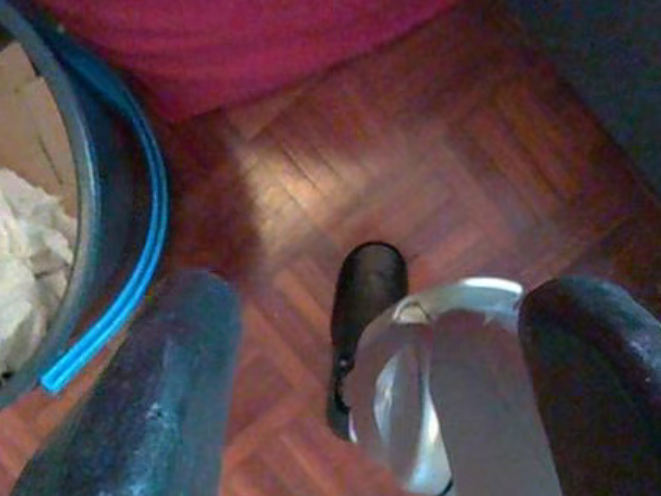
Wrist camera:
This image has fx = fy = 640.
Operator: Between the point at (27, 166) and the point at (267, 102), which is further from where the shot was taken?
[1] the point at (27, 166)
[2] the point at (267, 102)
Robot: [2]
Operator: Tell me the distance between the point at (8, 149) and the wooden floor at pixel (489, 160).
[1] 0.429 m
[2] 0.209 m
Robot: [1]
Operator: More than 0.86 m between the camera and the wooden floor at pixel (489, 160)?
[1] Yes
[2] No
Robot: [2]
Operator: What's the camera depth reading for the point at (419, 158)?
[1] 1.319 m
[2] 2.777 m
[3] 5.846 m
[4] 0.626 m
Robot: [4]
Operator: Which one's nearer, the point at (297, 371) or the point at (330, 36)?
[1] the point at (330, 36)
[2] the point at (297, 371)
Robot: [1]
